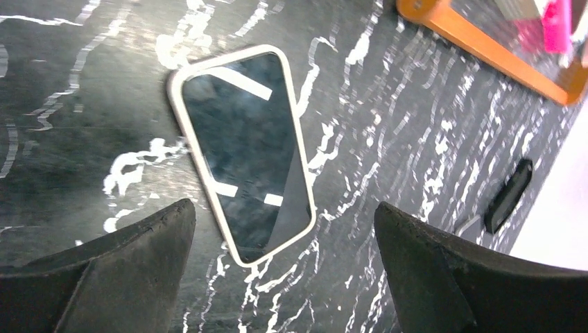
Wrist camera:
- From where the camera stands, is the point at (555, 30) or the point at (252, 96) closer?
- It looks like the point at (252, 96) is nearer.
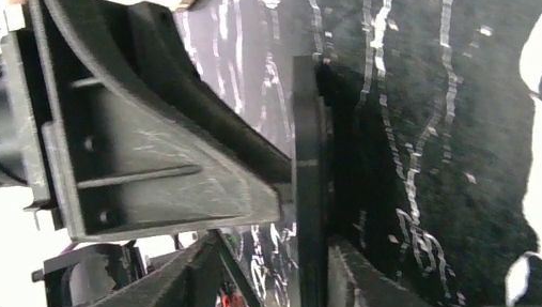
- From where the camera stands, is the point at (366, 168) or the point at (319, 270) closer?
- It looks like the point at (319, 270) is nearer.
